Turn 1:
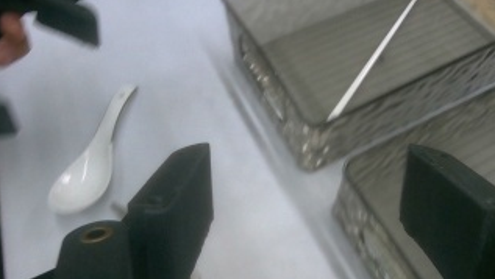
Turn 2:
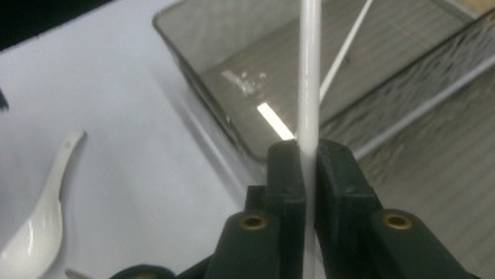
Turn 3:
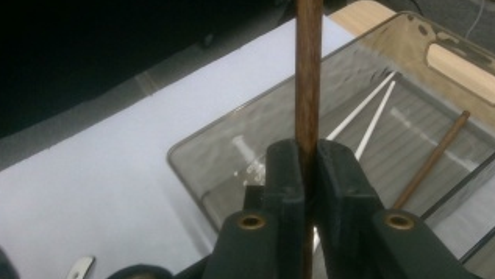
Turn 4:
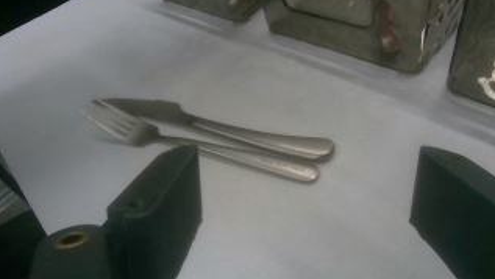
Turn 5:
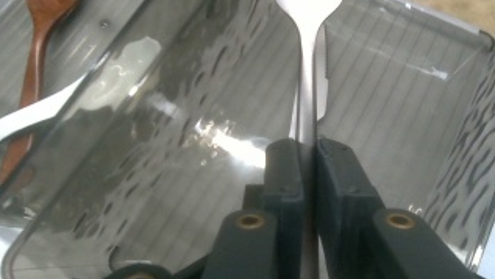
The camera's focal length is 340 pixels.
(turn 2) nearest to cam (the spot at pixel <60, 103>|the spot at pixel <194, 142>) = the spot at pixel <194, 142>
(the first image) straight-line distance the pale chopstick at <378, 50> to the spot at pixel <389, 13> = 2.3 inches
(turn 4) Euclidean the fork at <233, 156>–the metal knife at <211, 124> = 1.6 inches
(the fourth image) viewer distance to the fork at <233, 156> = 9.2 inches
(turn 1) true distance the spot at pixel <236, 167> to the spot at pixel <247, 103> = 2.6 inches
